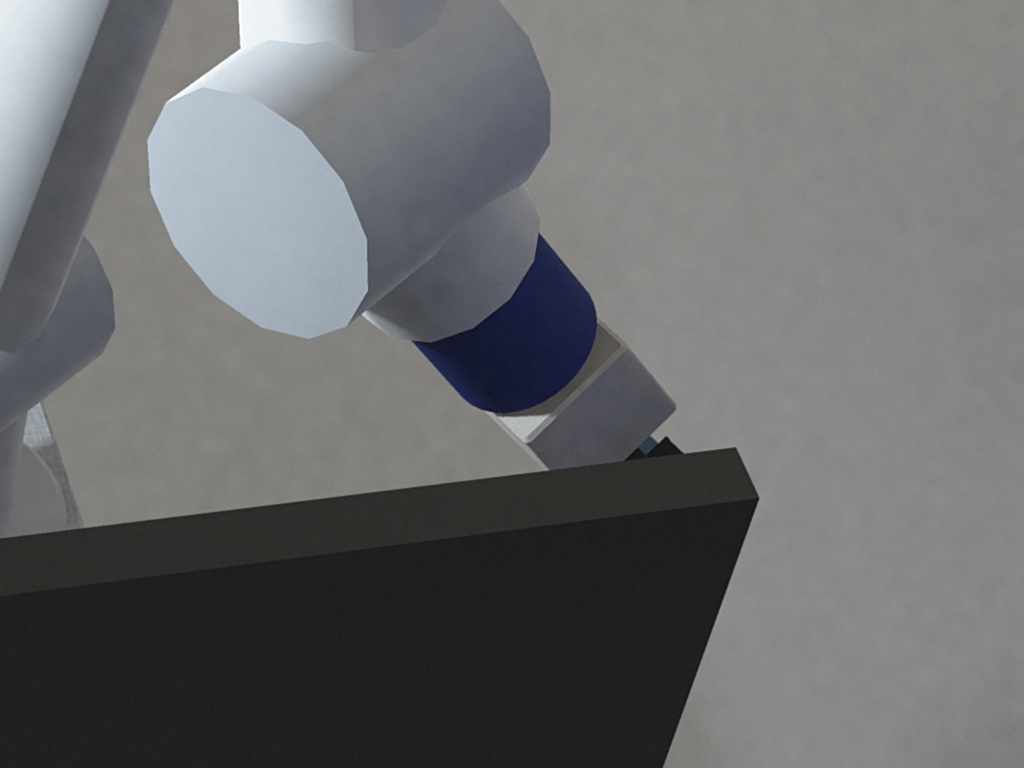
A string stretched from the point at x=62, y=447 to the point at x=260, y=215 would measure 5.5 ft.
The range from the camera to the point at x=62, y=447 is 9.9 ft.
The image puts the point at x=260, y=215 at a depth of 4.4 ft.
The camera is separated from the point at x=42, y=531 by 6.1 ft.
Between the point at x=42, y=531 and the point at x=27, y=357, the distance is 0.4 ft.
